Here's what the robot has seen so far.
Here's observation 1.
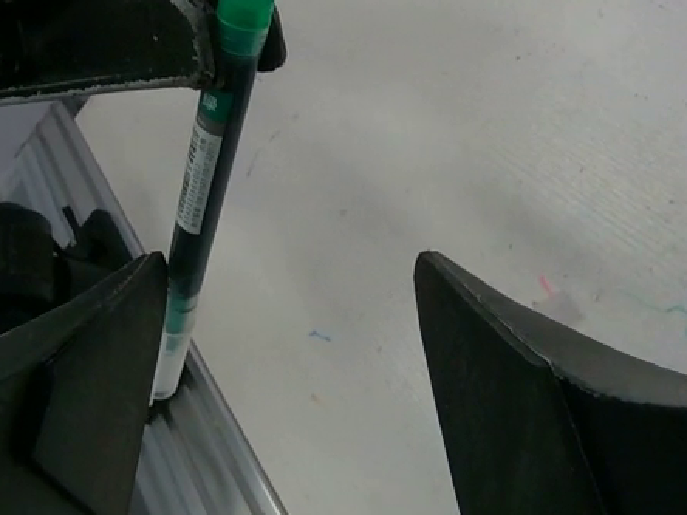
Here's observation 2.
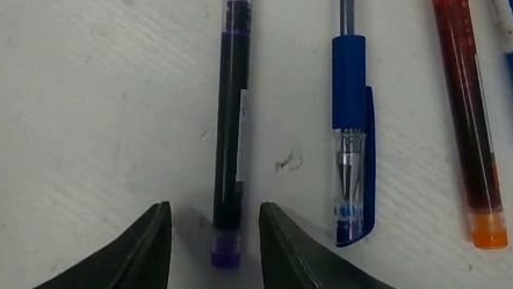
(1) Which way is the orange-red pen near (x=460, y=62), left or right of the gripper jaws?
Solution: right
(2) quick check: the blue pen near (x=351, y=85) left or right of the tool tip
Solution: right
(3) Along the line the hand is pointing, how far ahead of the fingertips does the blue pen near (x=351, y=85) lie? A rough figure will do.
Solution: ~20 mm
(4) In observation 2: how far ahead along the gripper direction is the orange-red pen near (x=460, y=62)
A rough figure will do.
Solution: ~21 mm
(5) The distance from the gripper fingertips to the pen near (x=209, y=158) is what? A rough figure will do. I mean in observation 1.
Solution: ~39 mm
